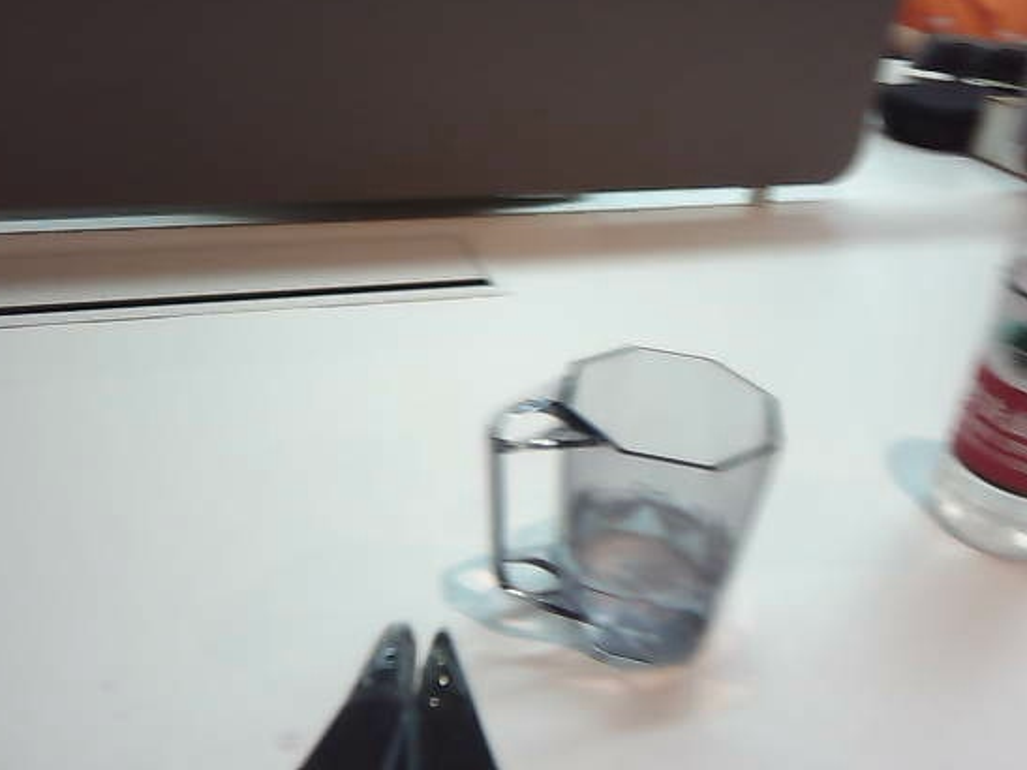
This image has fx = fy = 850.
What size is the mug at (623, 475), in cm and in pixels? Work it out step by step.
True span ≈ 12.5 cm
Opposite edges: (574, 649), (660, 349)
Span in the image = √((660 - 574)² + (649 - 349)²) = 312 px
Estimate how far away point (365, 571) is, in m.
0.368
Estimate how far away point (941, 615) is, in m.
0.370
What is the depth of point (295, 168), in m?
0.683
